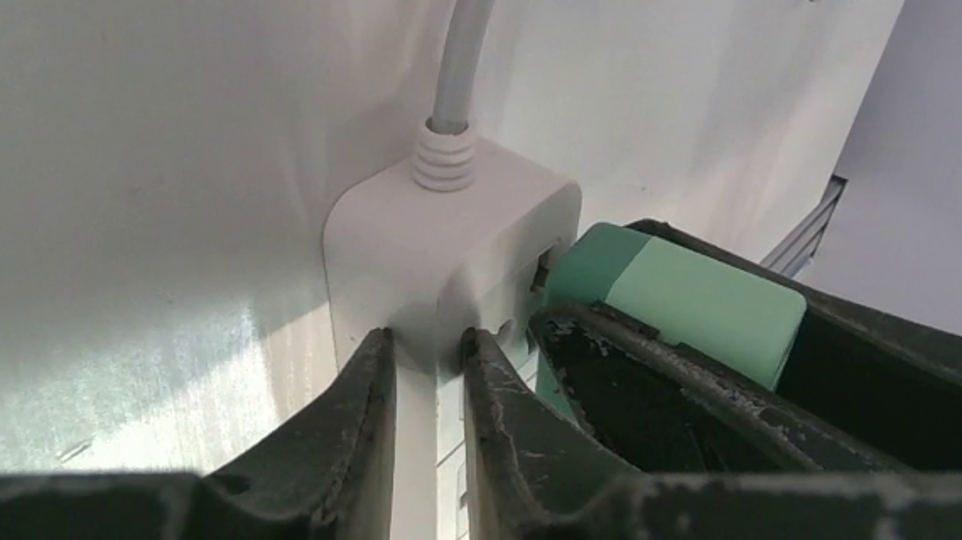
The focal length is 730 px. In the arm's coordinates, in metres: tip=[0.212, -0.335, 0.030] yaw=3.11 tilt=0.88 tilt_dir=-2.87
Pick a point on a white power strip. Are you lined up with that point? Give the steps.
White power strip: at (444, 245)
Spot straight below the gripper: (350, 294)
Error right in the image: about 0.001 m
Error up in the image: about 0.025 m
Image right, in the arm's axes = (cos(yaw), sin(yaw)) = (cos(3.11), sin(3.11)) = (-1.000, 0.032)
Image up, in the arm's axes = (-sin(yaw), cos(yaw)) = (-0.032, -1.000)
Move = error right * image right + error up * image up = 0.001 * (-1.000, 0.032) + 0.025 * (-0.032, -1.000) = (-0.002, -0.025) m
Target = tip + move = (0.212, -0.335) + (-0.002, -0.025) = (0.210, -0.360) m
Length of the move = sqrt((-0.002)^2 + (-0.025)^2) = 0.025 m
Lined up (within 0.02 m)? 0.025 >= 0.02, so no
